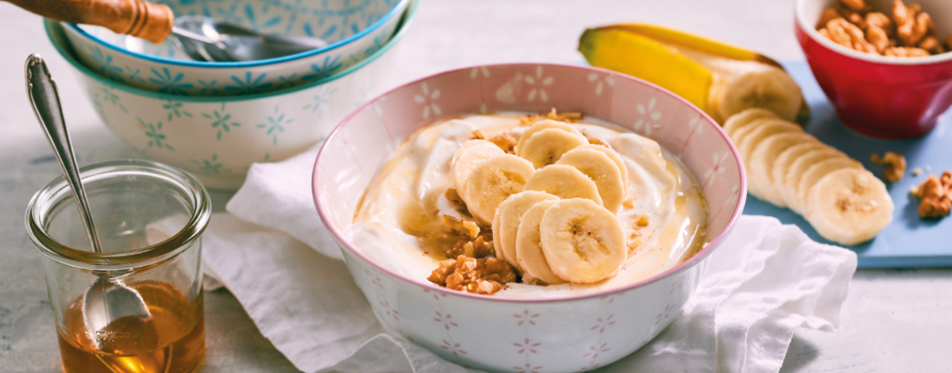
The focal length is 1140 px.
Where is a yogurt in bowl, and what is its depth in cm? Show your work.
Position in the image: (448, 230)
Opposite edges: (357, 210), (705, 205)
Size in pixels = sqrt((705 - 357)**2 + (210 - 205)**2) = 348 px
Actual size ~ 12.3 cm
Distance = focal length * actual size / size in pixels = 1140 * 12.3 / 348 = 40.3 cm
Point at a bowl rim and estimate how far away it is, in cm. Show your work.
Position in the image: (559, 299)
Opposite edges: (315, 200), (745, 196)
Size in pixels = sqrt((745 - 315)**2 + (200 - 196)**2) = 430 px
Actual size ~ 13.5 cm
Distance = focal length * actual size / size in pixels = 1140 * 13.5 / 430 = 35.8 cm
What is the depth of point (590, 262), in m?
0.360
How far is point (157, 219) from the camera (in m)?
0.416
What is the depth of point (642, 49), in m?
0.549
